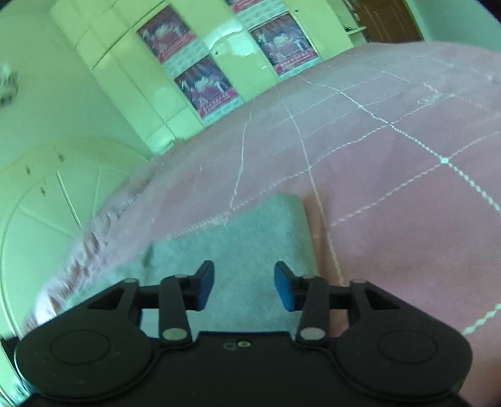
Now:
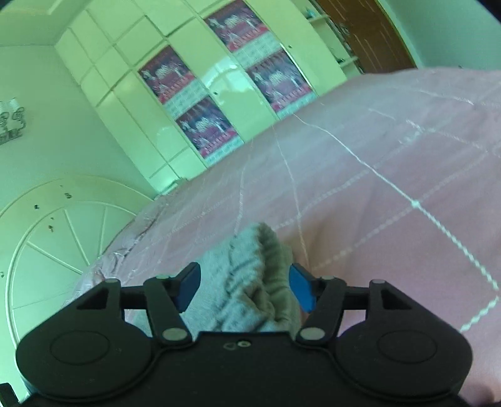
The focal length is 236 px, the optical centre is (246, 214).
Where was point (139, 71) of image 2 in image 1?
[138, 31]
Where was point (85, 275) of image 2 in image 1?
[77, 239]
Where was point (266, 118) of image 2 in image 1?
[268, 79]
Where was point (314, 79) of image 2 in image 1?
[319, 44]
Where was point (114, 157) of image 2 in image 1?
[109, 119]
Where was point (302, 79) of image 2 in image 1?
[308, 43]
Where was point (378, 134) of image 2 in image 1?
[394, 94]
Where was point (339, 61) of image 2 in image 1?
[346, 29]
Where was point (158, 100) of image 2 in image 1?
[156, 60]
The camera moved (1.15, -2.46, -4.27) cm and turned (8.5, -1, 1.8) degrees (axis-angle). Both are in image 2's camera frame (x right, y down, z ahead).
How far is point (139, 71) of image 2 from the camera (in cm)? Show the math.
Same point in image 1: (138, 31)
Lens distortion: too large to triangulate
Depth by eye ≈ 168.2 cm
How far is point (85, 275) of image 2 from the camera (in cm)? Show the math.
Same point in image 1: (77, 239)
Lens distortion: too large to triangulate
Depth by eye ≈ 90.6 cm
